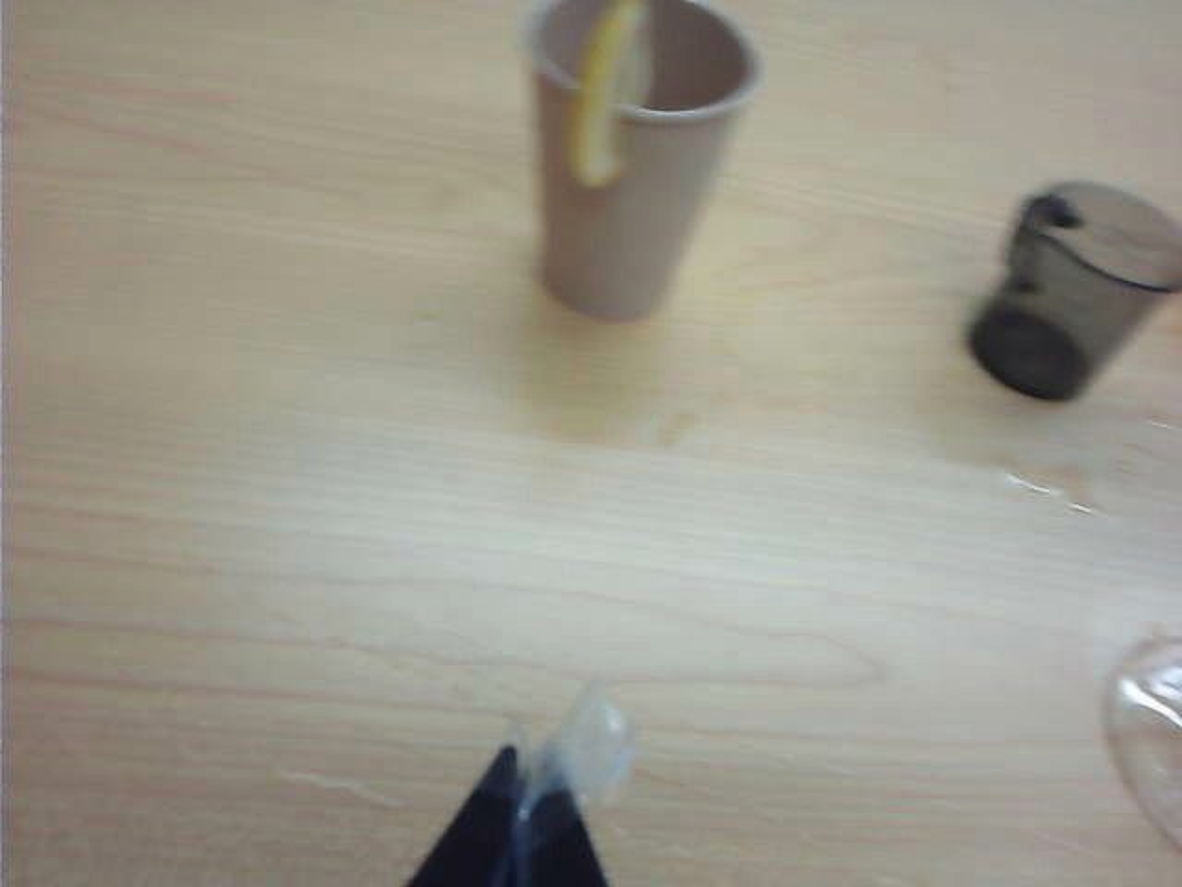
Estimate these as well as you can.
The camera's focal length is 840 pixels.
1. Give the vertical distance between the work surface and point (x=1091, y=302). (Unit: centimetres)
It's 4.5 cm up.
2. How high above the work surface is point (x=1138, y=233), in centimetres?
It's 5.5 cm up.
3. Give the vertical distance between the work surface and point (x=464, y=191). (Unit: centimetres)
Its height is 0.0 cm.
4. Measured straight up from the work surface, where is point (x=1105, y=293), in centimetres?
Its height is 5.1 cm.
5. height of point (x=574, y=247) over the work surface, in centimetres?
Its height is 3.2 cm.
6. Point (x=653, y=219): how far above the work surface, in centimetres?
It's 5.1 cm up.
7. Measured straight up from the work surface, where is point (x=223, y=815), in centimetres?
Its height is 0.0 cm.
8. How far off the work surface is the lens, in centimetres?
The camera is at 22.0 cm.
